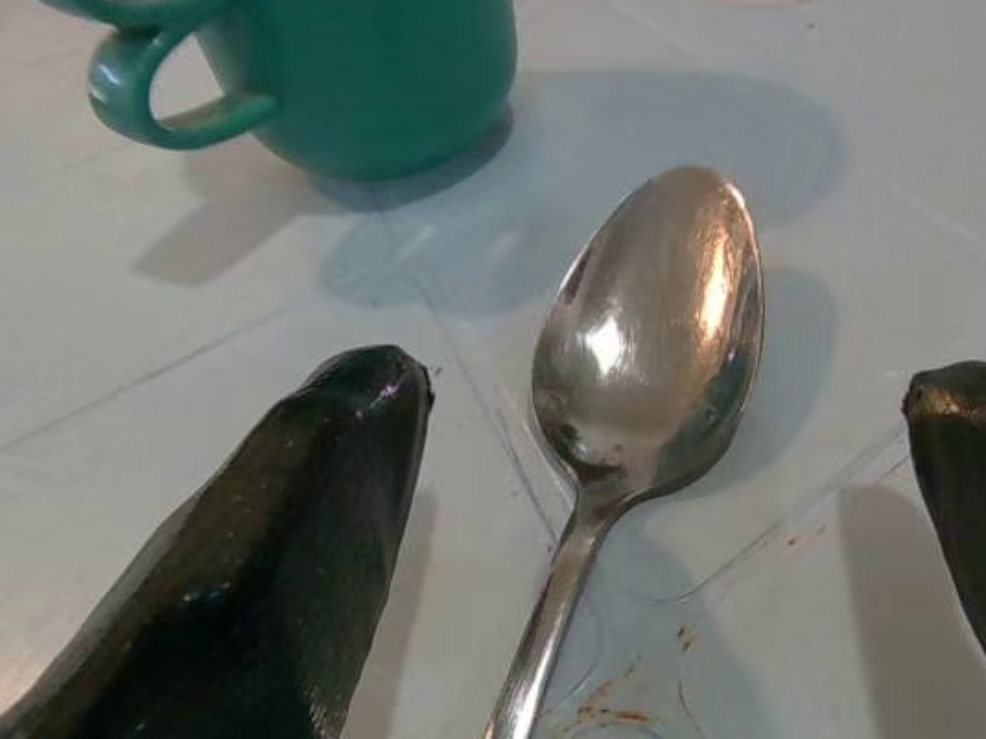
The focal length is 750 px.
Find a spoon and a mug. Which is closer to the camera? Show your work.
Spoon: at (649, 347), depth ≈ 12.5 cm
Mug: at (354, 34), depth ≈ 15.4 cm
Compare the depths: 12.5 < 15.4
Answer: spoon
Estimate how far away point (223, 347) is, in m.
0.160
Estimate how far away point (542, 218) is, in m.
0.183
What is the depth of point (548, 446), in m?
0.135
